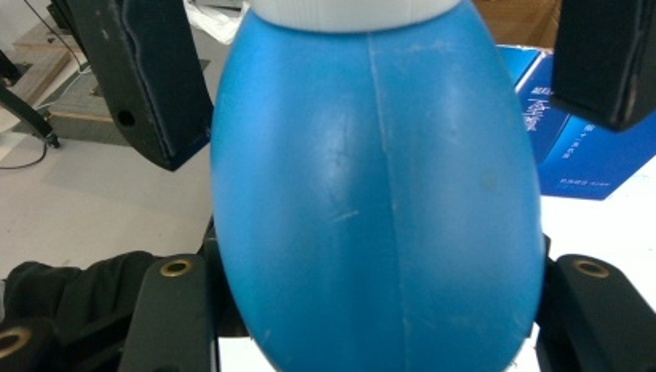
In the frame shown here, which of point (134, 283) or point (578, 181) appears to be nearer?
point (578, 181)

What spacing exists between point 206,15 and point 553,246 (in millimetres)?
1949

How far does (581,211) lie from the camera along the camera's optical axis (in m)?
0.352

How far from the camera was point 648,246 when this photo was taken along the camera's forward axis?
32.8cm

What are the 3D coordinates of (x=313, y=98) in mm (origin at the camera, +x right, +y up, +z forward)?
(-2, 14, 54)

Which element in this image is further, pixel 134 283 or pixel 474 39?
pixel 134 283

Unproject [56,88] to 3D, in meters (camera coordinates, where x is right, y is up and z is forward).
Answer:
(-1.201, 0.432, 1.524)

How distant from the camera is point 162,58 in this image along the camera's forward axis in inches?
2.61

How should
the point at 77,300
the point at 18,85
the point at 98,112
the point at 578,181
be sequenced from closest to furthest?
1. the point at 578,181
2. the point at 77,300
3. the point at 98,112
4. the point at 18,85

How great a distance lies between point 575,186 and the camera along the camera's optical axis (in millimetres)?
346

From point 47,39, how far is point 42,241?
124.7 cm

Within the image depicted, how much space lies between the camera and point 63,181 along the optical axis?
122.4 cm

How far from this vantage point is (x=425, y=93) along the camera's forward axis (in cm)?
5.3

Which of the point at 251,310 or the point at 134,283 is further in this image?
the point at 134,283

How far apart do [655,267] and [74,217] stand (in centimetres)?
140.2

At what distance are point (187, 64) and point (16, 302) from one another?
459 millimetres

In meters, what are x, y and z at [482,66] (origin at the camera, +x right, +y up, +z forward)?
(0.025, 0.019, 0.056)

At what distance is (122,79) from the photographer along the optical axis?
62 millimetres

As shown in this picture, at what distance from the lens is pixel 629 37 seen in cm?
6.3

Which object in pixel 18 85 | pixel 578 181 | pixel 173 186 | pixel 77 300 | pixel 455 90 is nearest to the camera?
pixel 455 90

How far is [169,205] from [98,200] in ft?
0.833

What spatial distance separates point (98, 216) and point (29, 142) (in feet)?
1.695

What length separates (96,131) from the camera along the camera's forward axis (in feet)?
4.516
